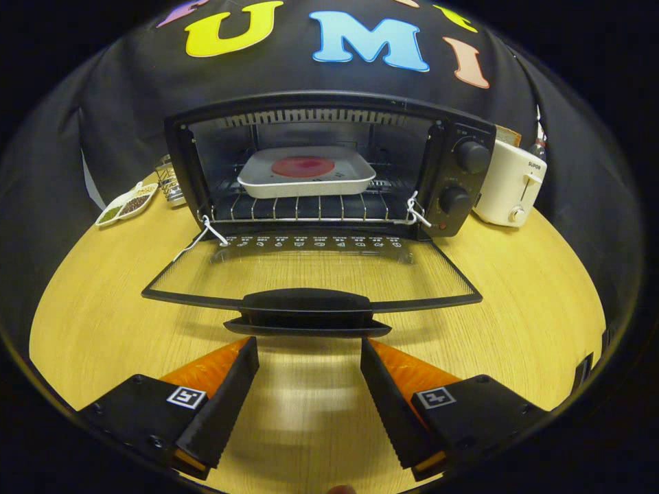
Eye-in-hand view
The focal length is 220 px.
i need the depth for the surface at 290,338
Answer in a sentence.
I'd estimate 0.164 metres.
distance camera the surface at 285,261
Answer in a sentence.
I'd say 0.228 metres.
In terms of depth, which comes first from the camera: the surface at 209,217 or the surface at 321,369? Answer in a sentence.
The surface at 321,369 is closer to the camera.
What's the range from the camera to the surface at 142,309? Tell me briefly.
Roughly 0.160 metres.
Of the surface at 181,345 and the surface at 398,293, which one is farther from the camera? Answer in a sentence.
The farther one is the surface at 398,293.
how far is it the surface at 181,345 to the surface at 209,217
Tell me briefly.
Roughly 0.157 metres in a straight line.
